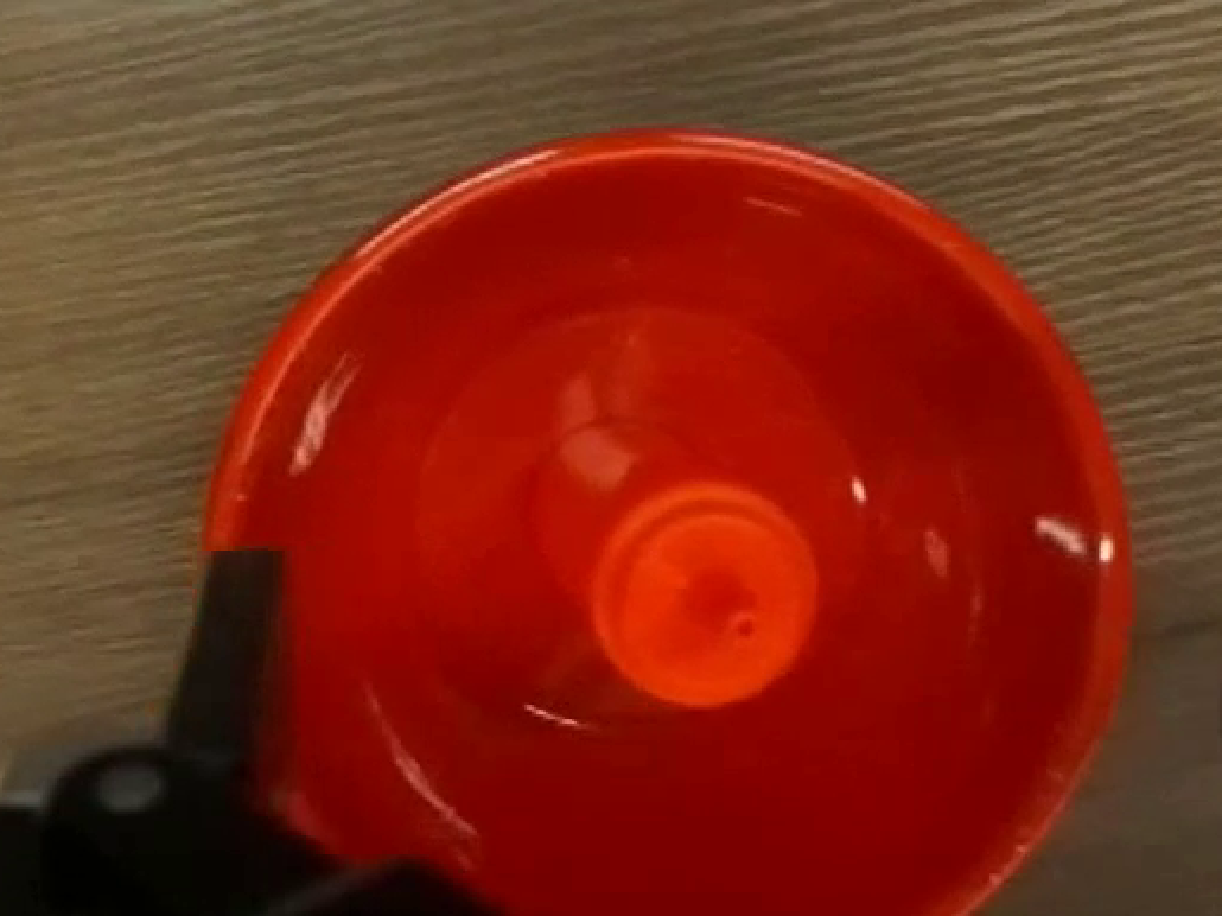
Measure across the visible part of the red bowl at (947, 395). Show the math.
Actual size ~ 15.7 cm
Edges: (266, 354), (1095, 749)
Apparent size = sqrt((1095 - 266)**2 + (749 - 354)**2) = 918 px
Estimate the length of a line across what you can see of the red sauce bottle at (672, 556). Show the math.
Actual size ~ 3.4 cm
Edges: (593, 636), (746, 484)
Apparent size = sqrt((746 - 593)**2 + (636 - 484)**2) = 216 px
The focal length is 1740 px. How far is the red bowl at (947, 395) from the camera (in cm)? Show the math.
Distance = focal length * actual size / apparent size = 1740 * 15.7 / 918 = 29.8 cm
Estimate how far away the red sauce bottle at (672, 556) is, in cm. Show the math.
Distance = focal length * actual size / apparent size = 1740 * 3.4 / 216 = 27.4 cm
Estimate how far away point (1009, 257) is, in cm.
34.5
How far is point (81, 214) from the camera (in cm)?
34.6
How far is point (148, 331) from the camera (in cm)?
35.0
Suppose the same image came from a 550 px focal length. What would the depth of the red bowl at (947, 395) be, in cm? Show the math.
Distance = focal length * actual size / apparent size = 550 * 15.7 / 918 = 9.4 cm
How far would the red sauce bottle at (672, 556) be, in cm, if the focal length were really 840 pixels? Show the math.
Distance = focal length * actual size / apparent size = 840 * 3.4 / 216 = 13.2 cm
